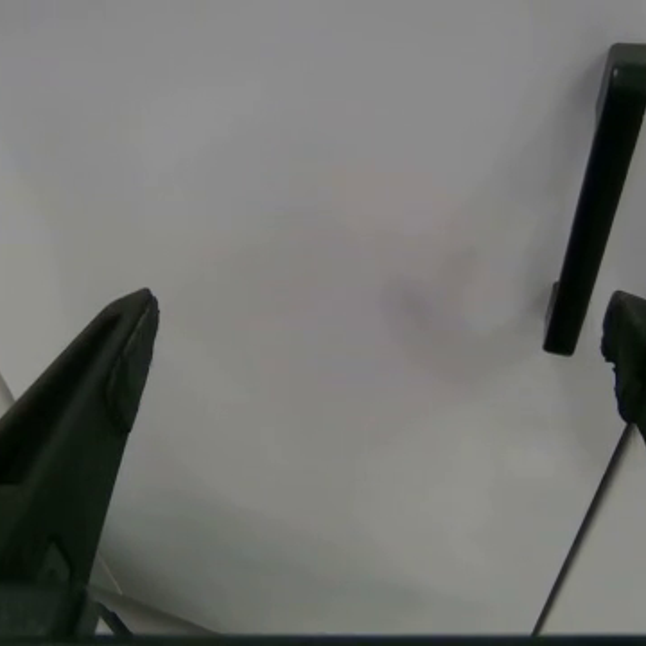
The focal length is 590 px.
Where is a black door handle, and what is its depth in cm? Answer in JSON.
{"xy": [627, 81], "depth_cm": 15.4}
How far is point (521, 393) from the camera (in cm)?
24.9
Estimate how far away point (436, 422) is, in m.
0.277
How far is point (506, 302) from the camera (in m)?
0.225
